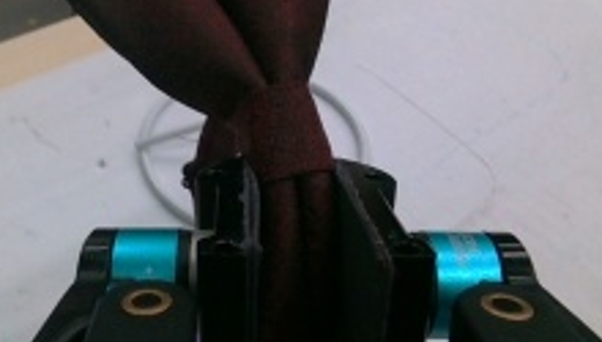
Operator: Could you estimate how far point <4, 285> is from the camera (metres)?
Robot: ~0.279 m
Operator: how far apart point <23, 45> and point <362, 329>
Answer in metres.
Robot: ~0.417 m
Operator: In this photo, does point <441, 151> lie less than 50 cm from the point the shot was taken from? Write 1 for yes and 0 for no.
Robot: 1
